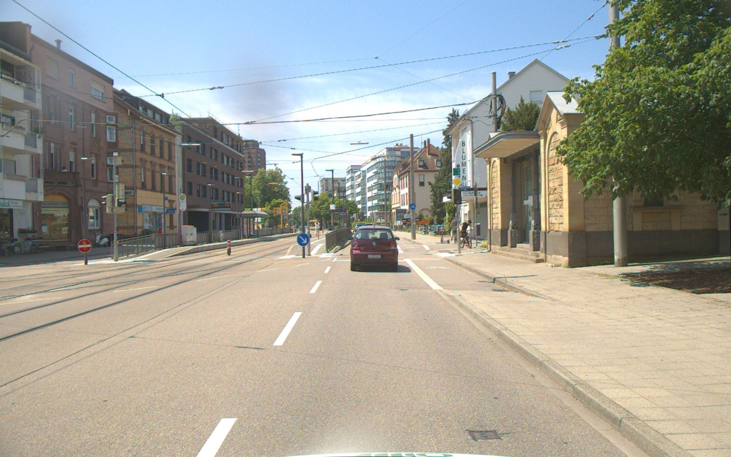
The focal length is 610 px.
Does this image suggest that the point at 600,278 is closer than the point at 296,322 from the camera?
No

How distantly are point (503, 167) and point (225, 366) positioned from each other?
23033mm

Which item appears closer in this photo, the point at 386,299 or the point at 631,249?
the point at 386,299

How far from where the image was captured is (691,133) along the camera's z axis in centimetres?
1304

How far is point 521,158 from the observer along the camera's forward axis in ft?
86.6

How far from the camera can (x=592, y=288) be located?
13066 mm

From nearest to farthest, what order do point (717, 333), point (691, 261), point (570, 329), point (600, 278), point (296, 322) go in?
point (717, 333) < point (570, 329) < point (296, 322) < point (600, 278) < point (691, 261)

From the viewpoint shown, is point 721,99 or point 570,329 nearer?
point 570,329

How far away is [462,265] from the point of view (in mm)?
22842

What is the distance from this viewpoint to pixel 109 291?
1510 cm

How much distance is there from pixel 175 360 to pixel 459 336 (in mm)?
3724

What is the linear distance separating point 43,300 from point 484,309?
9.21 metres

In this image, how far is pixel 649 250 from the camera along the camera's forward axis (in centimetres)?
1886

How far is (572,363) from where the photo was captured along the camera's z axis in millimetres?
6271

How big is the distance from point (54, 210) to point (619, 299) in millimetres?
43009

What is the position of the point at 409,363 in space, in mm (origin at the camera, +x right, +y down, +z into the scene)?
(416, 1465, 6820)

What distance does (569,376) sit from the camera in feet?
19.2

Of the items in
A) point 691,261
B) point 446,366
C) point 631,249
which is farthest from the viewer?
point 631,249

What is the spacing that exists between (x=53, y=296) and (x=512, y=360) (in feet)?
38.0

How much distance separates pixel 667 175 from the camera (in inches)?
559

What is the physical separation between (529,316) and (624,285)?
4755 millimetres

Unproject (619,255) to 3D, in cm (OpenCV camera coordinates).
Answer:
(722, 85, 1793)

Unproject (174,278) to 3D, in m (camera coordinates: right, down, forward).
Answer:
(-5.88, 1.54, 18.37)
